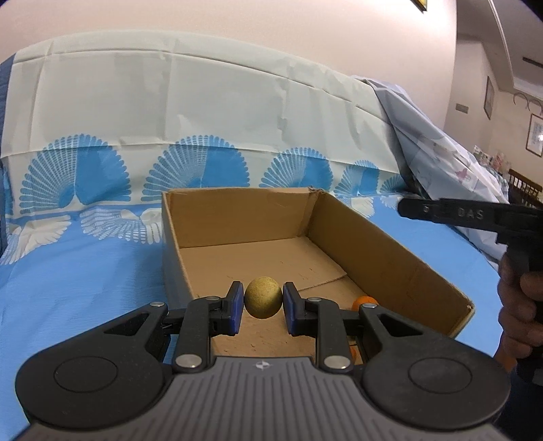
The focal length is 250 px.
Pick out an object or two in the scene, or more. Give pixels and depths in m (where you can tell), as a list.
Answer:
- open cardboard box [390, 250]: 0.336 m
- orange fruit [364, 301]
- tan round fruit [263, 297]: 0.134 m
- blue patterned bed cover [84, 271]: 0.328 m

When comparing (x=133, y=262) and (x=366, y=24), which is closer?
(x=133, y=262)

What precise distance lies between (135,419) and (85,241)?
47.4 centimetres

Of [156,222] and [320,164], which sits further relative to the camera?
[320,164]

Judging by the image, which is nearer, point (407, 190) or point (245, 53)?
point (245, 53)

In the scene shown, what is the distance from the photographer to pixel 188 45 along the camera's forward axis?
18.14 inches

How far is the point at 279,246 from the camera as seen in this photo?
0.457m

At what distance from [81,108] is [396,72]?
4.552 feet

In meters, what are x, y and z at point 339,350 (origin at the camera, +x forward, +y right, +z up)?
(0.065, 0.022, -0.036)

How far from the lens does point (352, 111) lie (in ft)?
2.566

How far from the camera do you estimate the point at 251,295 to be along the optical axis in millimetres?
136

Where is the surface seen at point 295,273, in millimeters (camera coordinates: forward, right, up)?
(398, 49, -74)

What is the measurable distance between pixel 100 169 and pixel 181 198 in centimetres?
25.9

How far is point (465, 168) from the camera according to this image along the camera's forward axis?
0.734 meters

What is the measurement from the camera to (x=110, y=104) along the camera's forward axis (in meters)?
0.415

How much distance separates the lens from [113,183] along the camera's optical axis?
46.8 centimetres

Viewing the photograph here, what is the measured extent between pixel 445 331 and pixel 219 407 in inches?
12.96

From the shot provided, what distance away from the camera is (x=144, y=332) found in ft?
0.228
